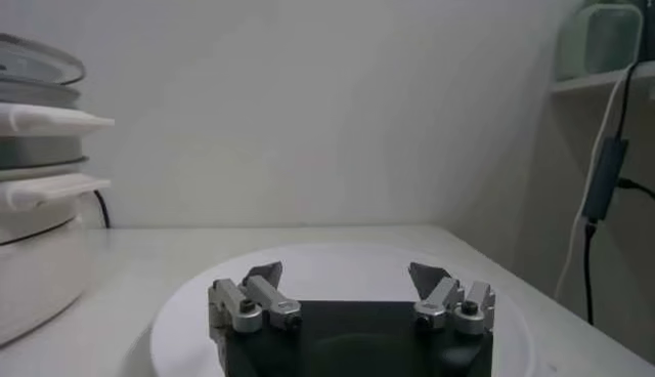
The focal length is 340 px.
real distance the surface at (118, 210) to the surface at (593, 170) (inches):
31.5
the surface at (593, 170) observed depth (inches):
19.9
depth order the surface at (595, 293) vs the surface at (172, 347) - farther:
surface at (595, 293)
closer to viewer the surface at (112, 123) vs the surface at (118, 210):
surface at (112, 123)
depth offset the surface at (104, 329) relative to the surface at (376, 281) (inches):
-4.1
